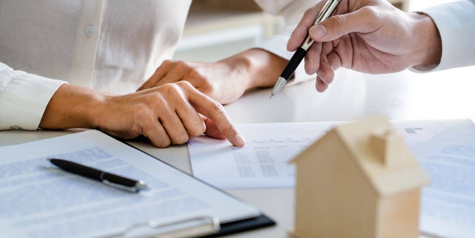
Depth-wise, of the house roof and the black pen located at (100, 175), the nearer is the house roof.
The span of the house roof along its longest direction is 0.096 m.
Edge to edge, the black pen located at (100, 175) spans 0.011 m.
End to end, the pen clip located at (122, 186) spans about 0.042 m.
